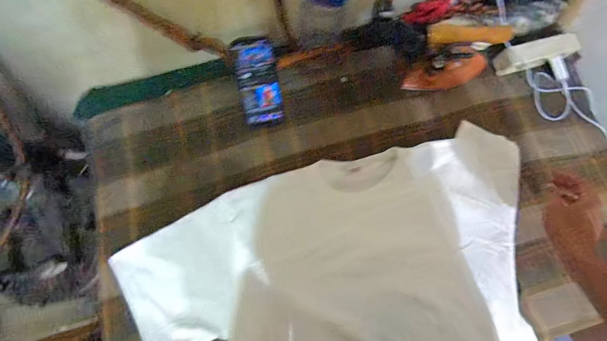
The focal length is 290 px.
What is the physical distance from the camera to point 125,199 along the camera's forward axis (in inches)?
20.61

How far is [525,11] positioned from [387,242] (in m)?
0.58

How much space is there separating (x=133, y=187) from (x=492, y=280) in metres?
0.66

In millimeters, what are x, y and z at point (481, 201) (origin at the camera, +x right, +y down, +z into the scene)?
(332, 57, 548)

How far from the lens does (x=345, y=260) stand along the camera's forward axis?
0.54 meters

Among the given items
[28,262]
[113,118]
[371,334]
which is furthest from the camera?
[28,262]

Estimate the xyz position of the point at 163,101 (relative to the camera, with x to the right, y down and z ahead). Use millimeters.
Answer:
(-290, -143, 608)

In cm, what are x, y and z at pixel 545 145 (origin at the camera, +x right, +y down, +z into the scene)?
(50.0, -5.2, 60.6)

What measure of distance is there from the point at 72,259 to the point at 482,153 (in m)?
0.96

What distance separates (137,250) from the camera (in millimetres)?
490

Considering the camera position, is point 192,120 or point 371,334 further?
point 192,120

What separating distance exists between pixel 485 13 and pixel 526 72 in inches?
6.02

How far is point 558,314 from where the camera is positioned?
49.0 cm

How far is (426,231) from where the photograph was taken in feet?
1.75

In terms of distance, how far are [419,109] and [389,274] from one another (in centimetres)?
35.7

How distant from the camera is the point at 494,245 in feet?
1.74

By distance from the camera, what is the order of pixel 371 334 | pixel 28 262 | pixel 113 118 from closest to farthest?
pixel 371 334
pixel 113 118
pixel 28 262

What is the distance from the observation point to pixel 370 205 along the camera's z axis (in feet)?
1.82

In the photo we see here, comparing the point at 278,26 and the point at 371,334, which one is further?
the point at 278,26

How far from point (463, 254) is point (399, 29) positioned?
46.7 cm

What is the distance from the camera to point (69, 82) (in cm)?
59.6

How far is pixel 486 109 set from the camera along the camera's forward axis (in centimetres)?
62.5

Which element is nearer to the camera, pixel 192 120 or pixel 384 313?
pixel 384 313
